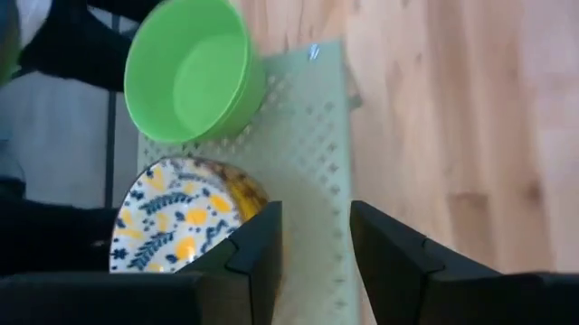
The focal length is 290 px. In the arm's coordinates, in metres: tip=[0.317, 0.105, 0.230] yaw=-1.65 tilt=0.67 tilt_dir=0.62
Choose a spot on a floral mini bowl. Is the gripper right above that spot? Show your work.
Floral mini bowl: pixel (194, 197)
Going straight down, the gripper lands at: (402, 211)
Error right in the picture ≈ -0.101 m
Error up in the picture ≈ 0.010 m
Picture right, in the arm's axes = (cos(yaw), sin(yaw)) = (cos(-1.65), sin(-1.65)) = (-0.079, -0.997)
Picture up, in the arm's axes = (-sin(yaw), cos(yaw)) = (0.997, -0.079)
Move = error right × picture right + error up × picture up = -0.101 × (-0.079, -0.997) + 0.010 × (0.997, -0.079) = (0.018, 0.100) m
New position = tip + move = (0.317, 0.105) + (0.018, 0.100) = (0.335, 0.205) m
Length of the move = √(0.018² + 0.100²) = 0.102 m
Lined up (within 0.02 m)? 0.102 ≥ 0.02, so no
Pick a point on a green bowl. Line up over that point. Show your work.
Green bowl: pixel (195, 77)
Going straight down, the gripper lands at: (402, 211)
Error right in the picture ≈ -0.148 m
Error up in the picture ≈ 0.121 m
Picture right, in the arm's axes = (cos(yaw), sin(yaw)) = (cos(-1.65), sin(-1.65)) = (-0.079, -0.997)
Picture up, in the arm's axes = (-sin(yaw), cos(yaw)) = (0.997, -0.079)
Move = error right × picture right + error up × picture up = -0.148 × (-0.079, -0.997) + 0.121 × (0.997, -0.079) = (0.132, 0.138) m
New position = tip + move = (0.317, 0.105) + (0.132, 0.138) = (0.449, 0.243) m
Length of the move = √(0.132² + 0.138²) = 0.191 m
Lined up to begin with (within 0.02 m)? 0.191 ≥ 0.02, so no
